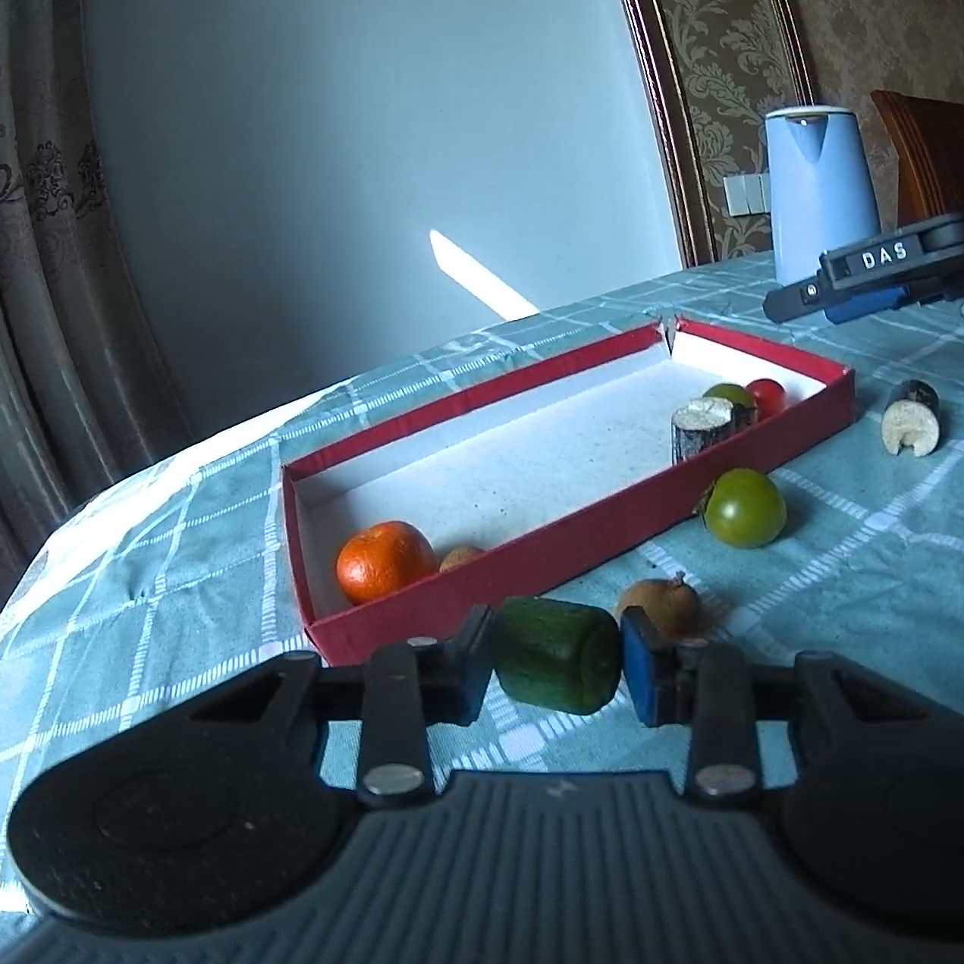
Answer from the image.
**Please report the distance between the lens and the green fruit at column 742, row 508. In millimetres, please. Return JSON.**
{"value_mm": 223}

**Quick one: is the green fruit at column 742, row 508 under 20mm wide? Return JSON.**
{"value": false}

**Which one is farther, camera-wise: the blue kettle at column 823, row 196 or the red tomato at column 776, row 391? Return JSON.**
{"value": "blue kettle"}

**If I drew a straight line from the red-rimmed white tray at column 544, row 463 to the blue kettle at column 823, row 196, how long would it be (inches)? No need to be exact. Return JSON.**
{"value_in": 20}

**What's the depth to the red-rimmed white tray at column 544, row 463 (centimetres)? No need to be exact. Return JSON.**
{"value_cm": 34}

